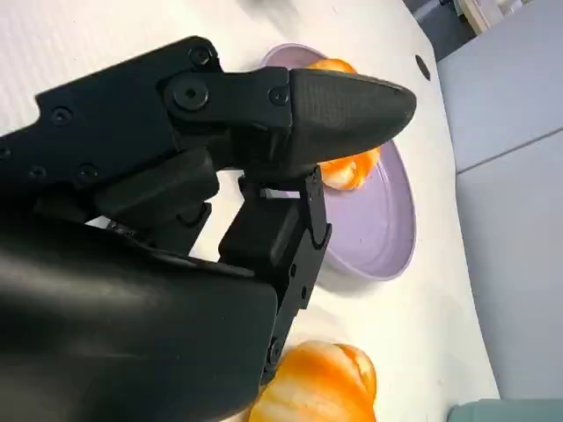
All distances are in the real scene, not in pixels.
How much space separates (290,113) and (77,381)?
2.43 inches

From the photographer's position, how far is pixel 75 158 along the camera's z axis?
64mm

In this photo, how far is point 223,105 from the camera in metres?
0.07

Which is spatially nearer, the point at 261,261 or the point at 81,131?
the point at 81,131

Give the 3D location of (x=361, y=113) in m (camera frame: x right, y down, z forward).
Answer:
(0.020, -0.025, 0.085)

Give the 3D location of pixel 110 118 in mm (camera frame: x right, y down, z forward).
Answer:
(-33, -19, 67)

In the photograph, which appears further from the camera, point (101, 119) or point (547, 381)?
point (547, 381)

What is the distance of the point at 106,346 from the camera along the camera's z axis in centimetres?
5.0

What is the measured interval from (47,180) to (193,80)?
0.03 m

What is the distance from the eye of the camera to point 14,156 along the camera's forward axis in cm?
6.3

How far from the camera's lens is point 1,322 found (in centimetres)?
4.4

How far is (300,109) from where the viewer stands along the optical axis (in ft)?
0.25

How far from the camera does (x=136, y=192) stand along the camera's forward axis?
70 millimetres

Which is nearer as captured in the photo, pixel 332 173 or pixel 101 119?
pixel 101 119

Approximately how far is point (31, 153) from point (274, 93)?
0.05 meters

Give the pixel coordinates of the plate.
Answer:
(379,228)

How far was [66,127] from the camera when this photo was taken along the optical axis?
6.5 centimetres

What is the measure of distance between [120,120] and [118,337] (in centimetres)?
4.1
